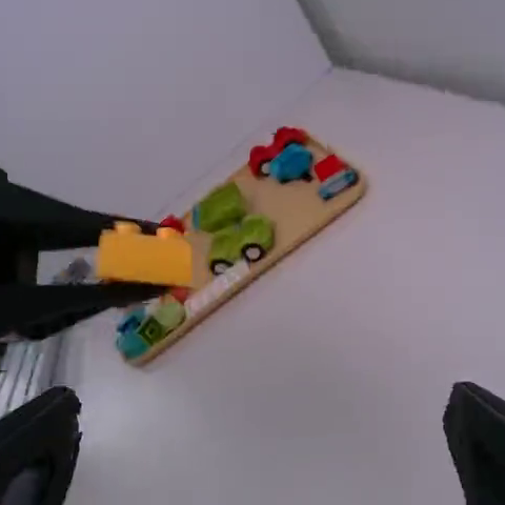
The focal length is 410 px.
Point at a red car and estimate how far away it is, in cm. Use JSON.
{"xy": [286, 136], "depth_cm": 62.8}
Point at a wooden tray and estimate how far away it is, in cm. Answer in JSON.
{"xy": [294, 204], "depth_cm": 54.2}
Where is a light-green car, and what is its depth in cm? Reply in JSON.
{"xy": [246, 239], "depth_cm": 49.8}
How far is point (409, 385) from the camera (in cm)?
29.7
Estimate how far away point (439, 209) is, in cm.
39.1
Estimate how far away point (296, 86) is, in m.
0.79
